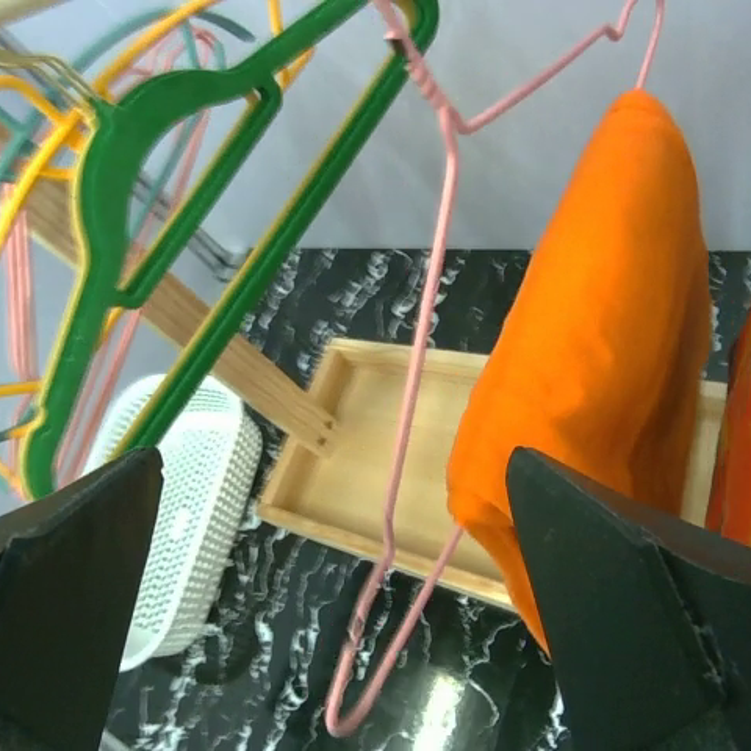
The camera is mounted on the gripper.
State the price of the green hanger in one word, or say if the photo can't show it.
Unknown
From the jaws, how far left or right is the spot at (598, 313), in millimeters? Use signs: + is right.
126
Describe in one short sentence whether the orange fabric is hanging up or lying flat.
The orange fabric is hanging up.
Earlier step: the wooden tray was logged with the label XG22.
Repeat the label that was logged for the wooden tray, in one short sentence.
The wooden tray was logged with the label XG22.
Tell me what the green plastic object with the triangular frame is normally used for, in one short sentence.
It is normally used for hanging up clothes.
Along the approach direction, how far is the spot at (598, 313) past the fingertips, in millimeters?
131
